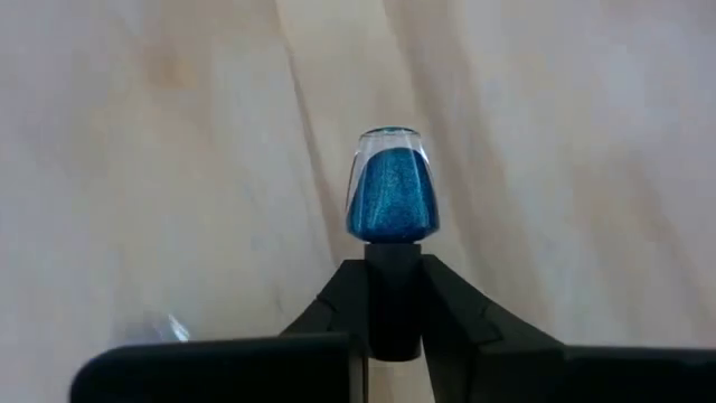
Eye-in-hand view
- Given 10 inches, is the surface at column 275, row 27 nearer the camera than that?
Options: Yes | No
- Yes
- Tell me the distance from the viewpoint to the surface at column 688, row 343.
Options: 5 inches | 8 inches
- 5 inches
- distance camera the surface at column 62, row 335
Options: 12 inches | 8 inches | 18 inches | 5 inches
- 5 inches
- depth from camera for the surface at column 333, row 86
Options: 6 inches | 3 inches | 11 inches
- 6 inches
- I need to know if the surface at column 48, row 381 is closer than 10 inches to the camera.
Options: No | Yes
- Yes
